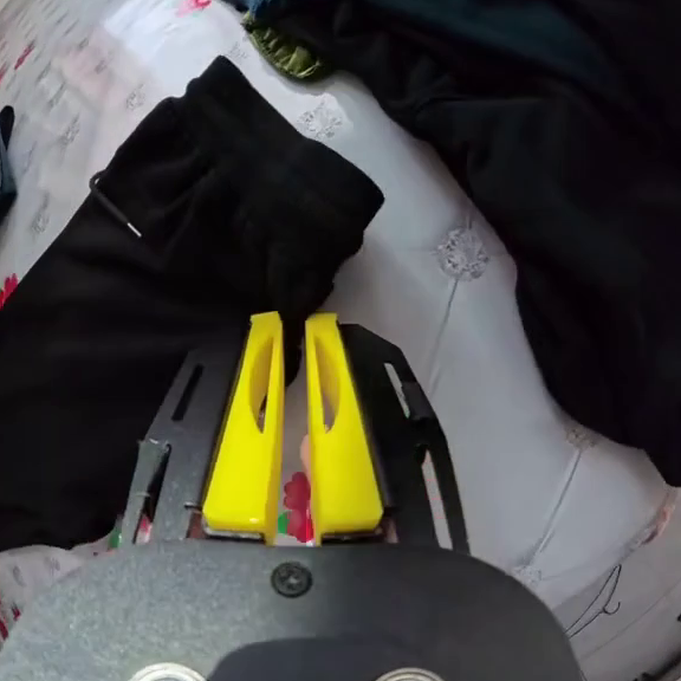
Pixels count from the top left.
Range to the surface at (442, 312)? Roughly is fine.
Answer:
24 centimetres.
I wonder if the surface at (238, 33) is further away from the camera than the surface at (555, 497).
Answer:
yes
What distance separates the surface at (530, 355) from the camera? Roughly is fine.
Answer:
About 23 centimetres from the camera.
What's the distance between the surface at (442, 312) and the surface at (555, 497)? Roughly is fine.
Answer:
Estimated: 18 centimetres.
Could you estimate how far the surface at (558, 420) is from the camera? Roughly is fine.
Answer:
23 centimetres, roughly.
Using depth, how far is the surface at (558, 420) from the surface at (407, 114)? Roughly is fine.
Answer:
It's about 25 centimetres.
